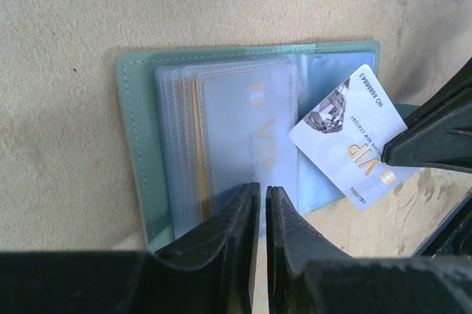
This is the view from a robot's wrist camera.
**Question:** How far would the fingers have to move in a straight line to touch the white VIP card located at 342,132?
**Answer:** My estimate: 2.2in.

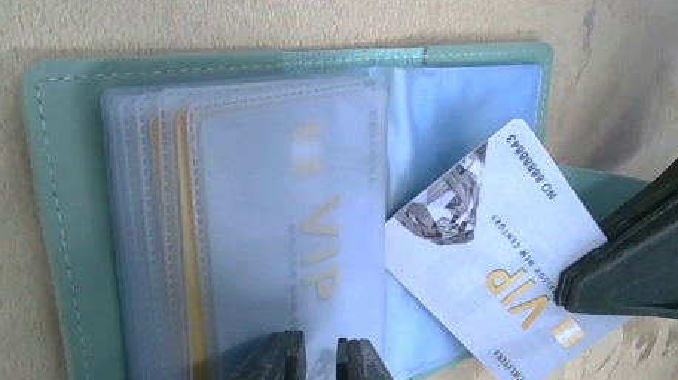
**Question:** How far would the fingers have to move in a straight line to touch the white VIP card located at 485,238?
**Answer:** My estimate: 2.5in.

